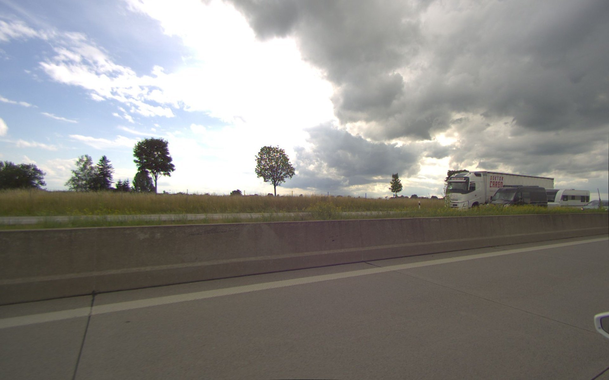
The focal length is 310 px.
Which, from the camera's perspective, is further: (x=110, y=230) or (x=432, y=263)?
(x=432, y=263)

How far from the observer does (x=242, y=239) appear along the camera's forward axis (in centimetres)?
569

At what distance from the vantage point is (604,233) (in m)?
12.9

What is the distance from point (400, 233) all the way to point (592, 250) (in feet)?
19.0

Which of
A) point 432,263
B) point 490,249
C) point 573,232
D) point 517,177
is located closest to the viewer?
point 432,263

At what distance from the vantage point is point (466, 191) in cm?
3028

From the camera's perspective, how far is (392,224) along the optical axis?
767cm

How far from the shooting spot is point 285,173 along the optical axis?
1613 inches

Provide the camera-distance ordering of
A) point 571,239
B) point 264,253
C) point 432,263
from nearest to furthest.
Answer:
point 264,253 < point 432,263 < point 571,239

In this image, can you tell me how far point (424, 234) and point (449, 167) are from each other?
5752 cm

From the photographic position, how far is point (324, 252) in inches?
255

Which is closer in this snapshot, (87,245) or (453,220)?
(87,245)

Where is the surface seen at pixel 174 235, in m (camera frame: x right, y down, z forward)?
(-2.17, 0.67, 5.12)

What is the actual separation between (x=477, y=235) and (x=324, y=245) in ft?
18.1

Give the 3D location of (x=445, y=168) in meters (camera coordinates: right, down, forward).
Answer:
(26.97, -4.40, 60.78)

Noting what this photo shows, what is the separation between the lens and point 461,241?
351 inches

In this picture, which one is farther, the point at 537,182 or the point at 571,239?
the point at 537,182

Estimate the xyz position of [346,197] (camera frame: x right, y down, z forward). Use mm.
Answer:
(4636, 549, 36530)

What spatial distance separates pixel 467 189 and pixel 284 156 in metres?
21.4

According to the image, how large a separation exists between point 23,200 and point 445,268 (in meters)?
26.8

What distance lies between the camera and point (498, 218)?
33.3ft

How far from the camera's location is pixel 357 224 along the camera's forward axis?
7102mm

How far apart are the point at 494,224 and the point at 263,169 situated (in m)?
31.7
